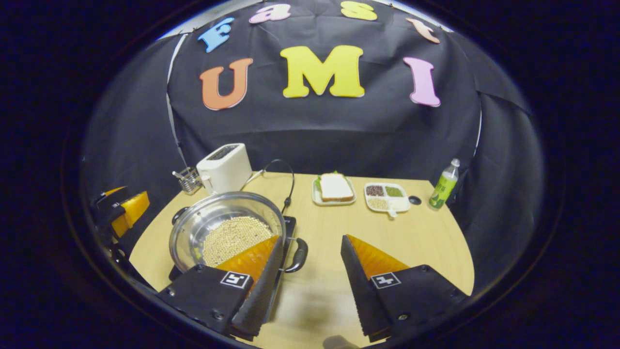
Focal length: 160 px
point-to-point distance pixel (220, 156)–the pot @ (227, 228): 35.0cm
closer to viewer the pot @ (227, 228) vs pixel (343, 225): the pot @ (227, 228)
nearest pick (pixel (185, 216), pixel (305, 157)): pixel (185, 216)
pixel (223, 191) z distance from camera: 47.6cm
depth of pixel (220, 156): 52.3cm
